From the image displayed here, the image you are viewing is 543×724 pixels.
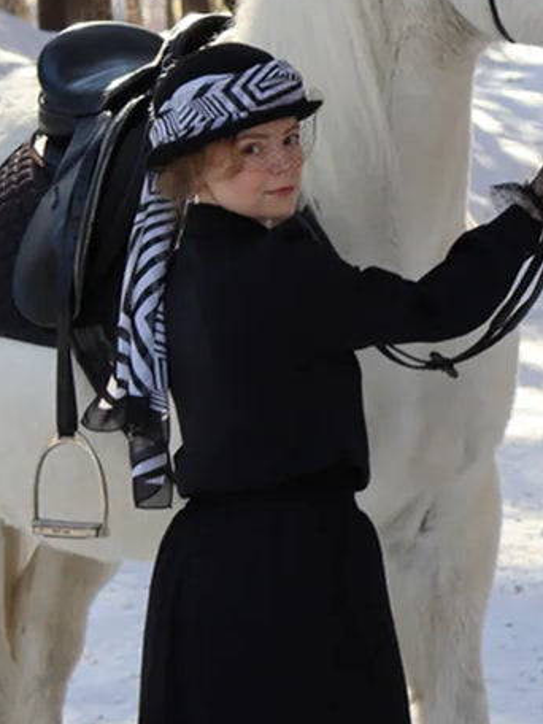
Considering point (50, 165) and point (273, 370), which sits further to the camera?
point (50, 165)

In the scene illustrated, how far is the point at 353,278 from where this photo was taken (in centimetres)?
279

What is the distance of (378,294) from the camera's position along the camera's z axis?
9.14 ft

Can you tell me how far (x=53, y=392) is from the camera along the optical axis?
387 centimetres

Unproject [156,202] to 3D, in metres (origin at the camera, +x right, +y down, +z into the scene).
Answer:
(-0.18, -0.26, 3.00)

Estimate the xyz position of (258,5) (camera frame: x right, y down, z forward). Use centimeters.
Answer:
(-2, -66, 346)

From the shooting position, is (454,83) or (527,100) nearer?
(454,83)

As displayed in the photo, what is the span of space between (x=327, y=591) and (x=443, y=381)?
0.71 meters

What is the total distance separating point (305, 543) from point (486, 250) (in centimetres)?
53

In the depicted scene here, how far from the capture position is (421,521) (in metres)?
3.54

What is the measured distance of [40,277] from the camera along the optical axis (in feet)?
12.4

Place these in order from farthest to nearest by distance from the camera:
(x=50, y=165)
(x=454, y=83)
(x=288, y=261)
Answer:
(x=50, y=165), (x=454, y=83), (x=288, y=261)

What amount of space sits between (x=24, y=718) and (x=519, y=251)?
2.33 meters

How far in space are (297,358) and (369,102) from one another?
2.33ft

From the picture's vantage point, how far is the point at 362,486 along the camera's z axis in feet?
9.71

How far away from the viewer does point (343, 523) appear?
9.49 ft

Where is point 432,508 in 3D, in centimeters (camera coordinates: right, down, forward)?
(31, 28, 354)

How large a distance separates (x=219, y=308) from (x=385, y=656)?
61cm

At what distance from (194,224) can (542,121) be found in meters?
19.9

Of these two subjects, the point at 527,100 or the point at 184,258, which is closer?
the point at 184,258

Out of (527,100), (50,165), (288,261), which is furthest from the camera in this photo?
(527,100)

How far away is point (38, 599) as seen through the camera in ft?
15.3

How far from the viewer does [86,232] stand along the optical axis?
11.9 feet
